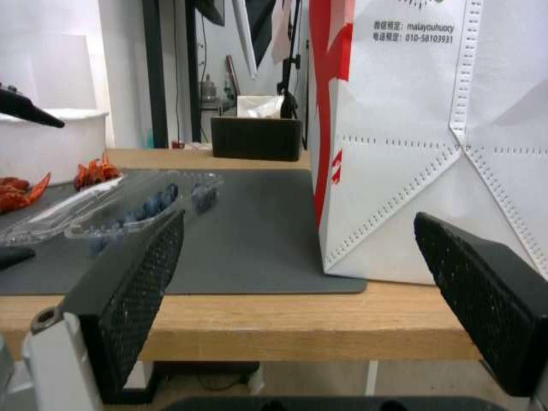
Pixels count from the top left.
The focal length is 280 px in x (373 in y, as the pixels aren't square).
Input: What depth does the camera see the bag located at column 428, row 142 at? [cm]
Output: That's 19.3cm.
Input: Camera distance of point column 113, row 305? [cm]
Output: Estimated at 7.1cm.
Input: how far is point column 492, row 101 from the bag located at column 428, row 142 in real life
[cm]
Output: approx 4.2cm
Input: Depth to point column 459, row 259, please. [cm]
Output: Depth: 9.4cm.
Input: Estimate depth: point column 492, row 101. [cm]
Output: 18.1cm or so.
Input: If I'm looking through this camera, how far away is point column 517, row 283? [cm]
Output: It's roughly 7.7cm from the lens.
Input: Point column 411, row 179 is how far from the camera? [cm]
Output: Around 20.1cm.
